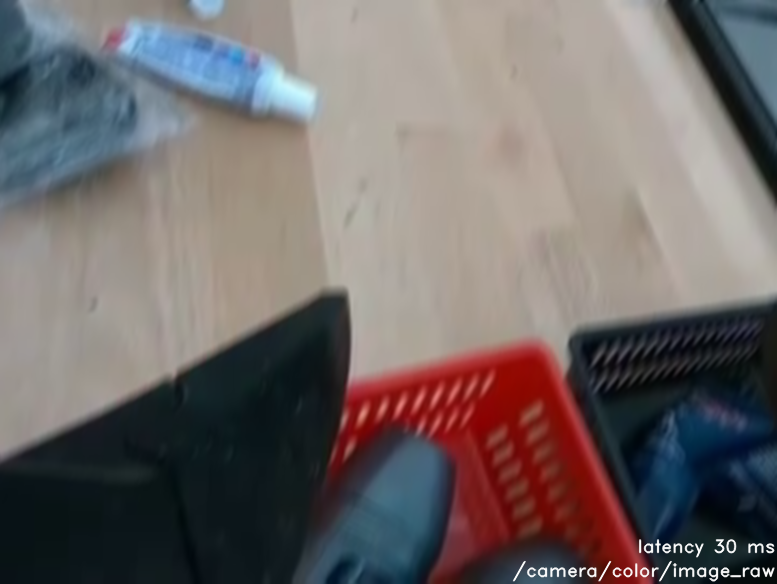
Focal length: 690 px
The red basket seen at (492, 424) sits 17.3 cm from the gripper's fingertips.
